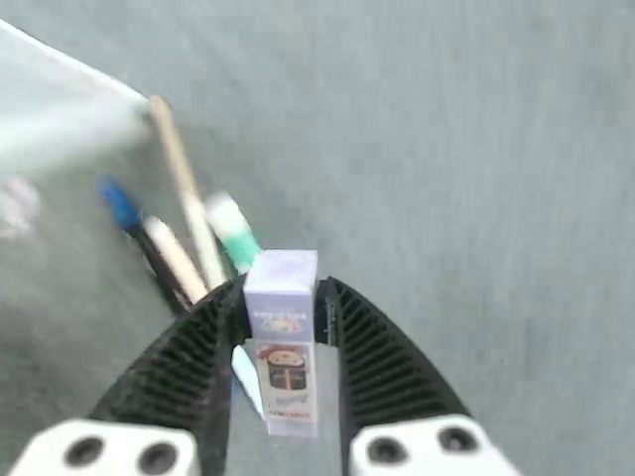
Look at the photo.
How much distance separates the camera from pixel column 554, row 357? Seen from the camera, pixel column 554, row 357 lies at a depth of 12.3 in.
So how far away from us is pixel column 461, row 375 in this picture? From where the picture was taken, pixel column 461, row 375 is about 11.9 in away.
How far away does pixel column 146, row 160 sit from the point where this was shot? The camera is separated from pixel column 146, row 160 by 10.8 in.
